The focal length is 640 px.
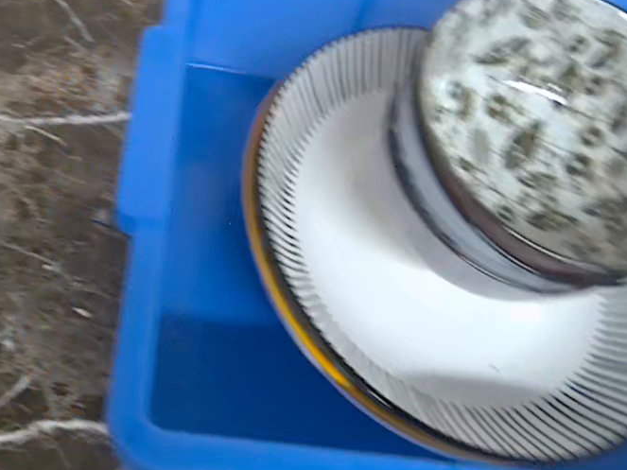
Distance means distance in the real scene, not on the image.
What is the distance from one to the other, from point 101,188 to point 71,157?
0.025 m

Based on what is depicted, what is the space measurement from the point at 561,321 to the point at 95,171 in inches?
9.42

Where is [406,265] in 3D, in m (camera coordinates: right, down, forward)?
(0.040, 0.012, 0.321)

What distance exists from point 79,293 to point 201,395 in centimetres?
7.4

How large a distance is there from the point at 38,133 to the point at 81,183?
0.039 meters

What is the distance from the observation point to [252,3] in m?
0.336

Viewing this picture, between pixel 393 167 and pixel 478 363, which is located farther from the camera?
pixel 478 363

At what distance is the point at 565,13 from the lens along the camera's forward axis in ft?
0.950

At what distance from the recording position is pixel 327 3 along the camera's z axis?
33.9 centimetres

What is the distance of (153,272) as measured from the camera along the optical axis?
0.213 m

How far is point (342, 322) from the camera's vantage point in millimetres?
286

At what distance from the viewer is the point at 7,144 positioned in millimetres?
319

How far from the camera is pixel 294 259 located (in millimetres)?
283

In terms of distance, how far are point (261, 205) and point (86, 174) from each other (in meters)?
0.113

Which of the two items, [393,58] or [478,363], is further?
[393,58]

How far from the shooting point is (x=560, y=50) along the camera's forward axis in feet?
0.985

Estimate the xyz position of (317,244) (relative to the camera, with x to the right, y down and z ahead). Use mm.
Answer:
(-1, 3, 302)

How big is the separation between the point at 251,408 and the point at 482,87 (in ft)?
0.563

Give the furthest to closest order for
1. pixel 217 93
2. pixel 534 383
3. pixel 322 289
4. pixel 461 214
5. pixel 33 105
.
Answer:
pixel 217 93 > pixel 33 105 > pixel 534 383 > pixel 322 289 > pixel 461 214

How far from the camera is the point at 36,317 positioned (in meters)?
0.288

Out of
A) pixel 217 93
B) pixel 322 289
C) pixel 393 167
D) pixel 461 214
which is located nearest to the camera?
pixel 461 214

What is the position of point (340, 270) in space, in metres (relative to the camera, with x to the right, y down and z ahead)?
(0.009, 0.014, 0.303)

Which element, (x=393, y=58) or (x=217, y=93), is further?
(x=217, y=93)
